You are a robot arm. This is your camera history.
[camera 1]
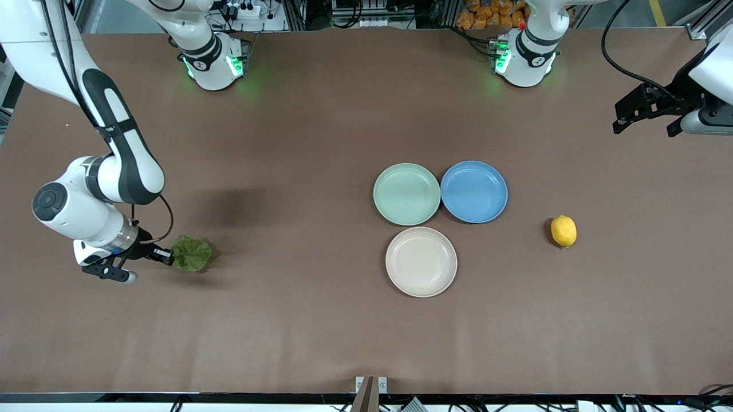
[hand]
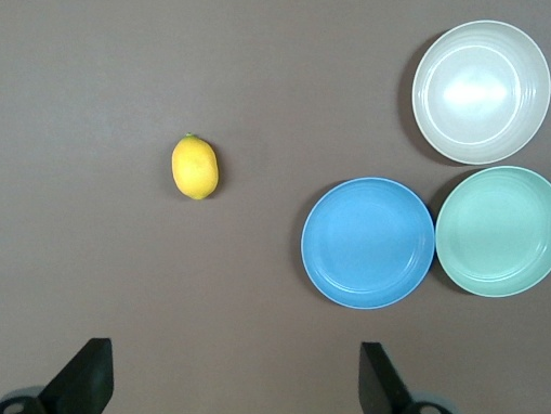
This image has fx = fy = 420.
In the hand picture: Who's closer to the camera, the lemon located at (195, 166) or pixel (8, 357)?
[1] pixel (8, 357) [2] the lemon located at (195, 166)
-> 2
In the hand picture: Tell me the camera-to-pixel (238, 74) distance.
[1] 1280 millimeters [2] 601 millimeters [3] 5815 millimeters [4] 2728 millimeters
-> 2
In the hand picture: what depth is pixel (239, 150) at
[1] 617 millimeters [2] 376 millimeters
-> 1
